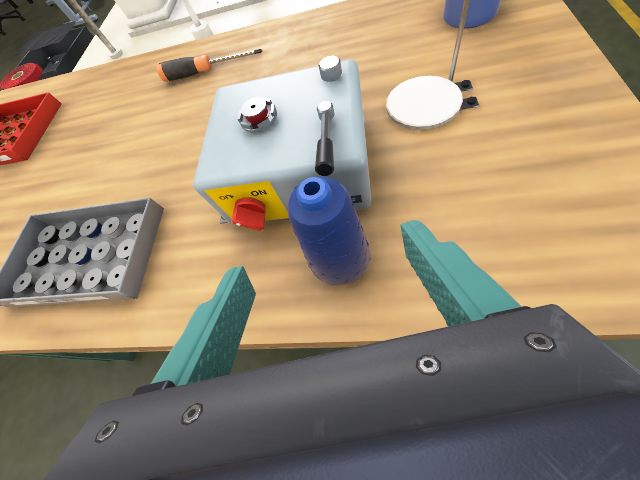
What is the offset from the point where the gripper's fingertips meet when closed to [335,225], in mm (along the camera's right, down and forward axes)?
(9, -21, 44)

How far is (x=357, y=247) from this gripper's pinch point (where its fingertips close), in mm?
91

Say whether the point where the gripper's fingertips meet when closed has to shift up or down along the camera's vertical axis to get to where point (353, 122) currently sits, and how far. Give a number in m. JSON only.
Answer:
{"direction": "up", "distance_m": 0.125}

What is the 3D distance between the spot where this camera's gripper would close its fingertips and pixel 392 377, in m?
0.100

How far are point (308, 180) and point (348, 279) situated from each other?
115 mm

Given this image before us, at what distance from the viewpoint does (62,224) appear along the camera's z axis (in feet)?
1.390

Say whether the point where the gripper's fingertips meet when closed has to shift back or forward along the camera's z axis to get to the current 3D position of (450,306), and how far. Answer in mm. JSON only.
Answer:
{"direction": "back", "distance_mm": 61}

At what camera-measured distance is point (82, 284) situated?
349 mm

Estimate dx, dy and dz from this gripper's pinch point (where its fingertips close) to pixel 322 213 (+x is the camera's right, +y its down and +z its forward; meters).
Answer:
(-0.001, -0.029, 0.040)

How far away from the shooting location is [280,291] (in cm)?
30.2

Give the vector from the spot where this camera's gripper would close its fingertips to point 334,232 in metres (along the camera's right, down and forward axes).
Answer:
(0.008, -0.017, 0.047)

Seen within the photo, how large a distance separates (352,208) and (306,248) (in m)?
0.050

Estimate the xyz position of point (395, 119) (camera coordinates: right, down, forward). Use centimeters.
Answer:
(9.9, -15.8, 36.6)

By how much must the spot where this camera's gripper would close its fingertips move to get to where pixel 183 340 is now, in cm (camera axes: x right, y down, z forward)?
(-5.4, 2.7, -4.7)

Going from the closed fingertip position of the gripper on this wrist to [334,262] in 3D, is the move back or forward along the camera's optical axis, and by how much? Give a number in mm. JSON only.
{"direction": "forward", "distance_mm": 82}

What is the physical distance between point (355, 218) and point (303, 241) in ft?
0.145

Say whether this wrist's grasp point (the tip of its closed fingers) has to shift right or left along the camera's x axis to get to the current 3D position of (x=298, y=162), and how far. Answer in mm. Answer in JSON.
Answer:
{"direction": "left", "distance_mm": 23}

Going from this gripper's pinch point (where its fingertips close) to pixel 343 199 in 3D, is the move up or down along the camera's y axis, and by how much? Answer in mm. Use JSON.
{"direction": "up", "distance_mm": 40}

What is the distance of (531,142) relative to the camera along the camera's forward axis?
1.037ft

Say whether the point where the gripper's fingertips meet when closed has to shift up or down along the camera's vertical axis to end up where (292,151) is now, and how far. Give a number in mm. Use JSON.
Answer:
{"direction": "up", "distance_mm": 97}
